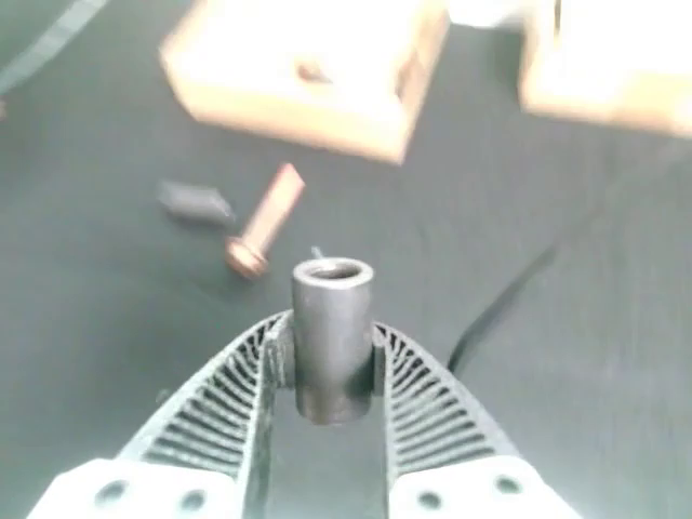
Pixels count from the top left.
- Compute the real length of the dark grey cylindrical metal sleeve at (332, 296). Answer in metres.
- 0.039m.
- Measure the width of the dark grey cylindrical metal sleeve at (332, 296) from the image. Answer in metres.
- 0.018m.
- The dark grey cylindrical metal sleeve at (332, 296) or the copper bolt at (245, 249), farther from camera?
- The copper bolt.
